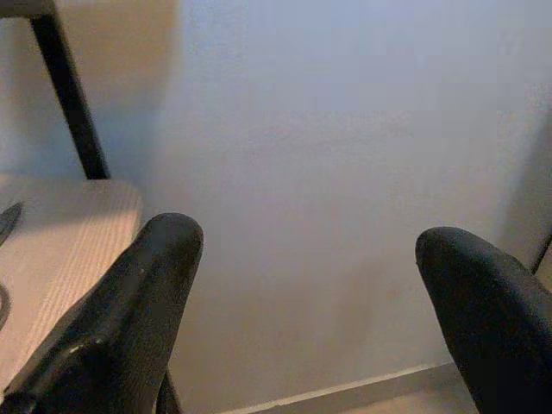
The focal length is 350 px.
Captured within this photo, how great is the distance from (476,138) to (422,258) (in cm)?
49.9

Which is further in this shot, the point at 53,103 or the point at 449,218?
the point at 449,218

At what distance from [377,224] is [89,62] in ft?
1.44

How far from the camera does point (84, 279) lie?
0.739ft

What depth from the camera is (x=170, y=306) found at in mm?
78

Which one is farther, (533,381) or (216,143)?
(216,143)

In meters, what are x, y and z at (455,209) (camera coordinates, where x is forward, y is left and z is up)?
(0.585, -0.290, -0.003)

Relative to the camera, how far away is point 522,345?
0.06 metres

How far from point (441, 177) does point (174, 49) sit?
415 millimetres

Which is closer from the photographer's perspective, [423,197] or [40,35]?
[40,35]

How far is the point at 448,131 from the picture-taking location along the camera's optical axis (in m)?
0.50

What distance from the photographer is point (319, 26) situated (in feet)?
1.25

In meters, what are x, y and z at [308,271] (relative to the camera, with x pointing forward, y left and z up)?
(0.579, -0.045, -0.104)

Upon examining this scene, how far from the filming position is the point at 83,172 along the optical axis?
0.38 meters

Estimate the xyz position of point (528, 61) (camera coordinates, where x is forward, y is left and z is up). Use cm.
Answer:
(47.2, -33.1, 19.6)

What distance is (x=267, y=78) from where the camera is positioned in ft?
1.31

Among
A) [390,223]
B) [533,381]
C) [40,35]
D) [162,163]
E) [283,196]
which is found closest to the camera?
[533,381]

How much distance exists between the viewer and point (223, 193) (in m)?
0.46

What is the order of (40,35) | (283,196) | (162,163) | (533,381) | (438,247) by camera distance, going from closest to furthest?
(533,381) < (438,247) < (40,35) < (162,163) < (283,196)

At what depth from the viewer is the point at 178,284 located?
3.25 inches

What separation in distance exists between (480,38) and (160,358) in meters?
0.52

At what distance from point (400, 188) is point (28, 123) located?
1.551ft

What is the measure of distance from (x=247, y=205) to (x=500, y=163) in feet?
1.33
